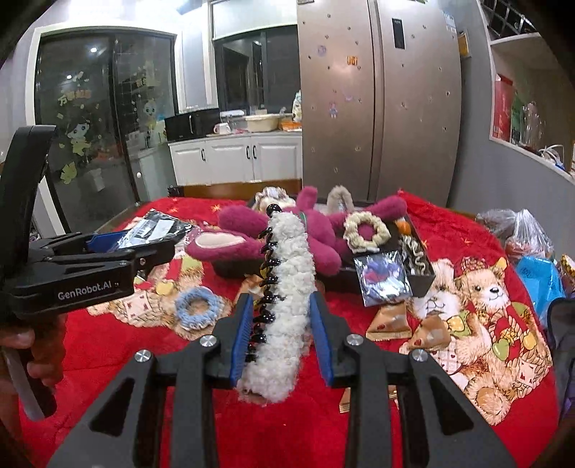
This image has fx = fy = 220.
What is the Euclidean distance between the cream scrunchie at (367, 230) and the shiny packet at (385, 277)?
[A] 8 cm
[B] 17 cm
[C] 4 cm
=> A
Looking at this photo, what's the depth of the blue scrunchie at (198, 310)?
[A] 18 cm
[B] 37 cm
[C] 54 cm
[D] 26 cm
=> D
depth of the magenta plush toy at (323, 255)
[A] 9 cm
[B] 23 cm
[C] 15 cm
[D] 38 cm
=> B
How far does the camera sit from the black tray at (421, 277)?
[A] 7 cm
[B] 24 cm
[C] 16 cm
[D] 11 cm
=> B
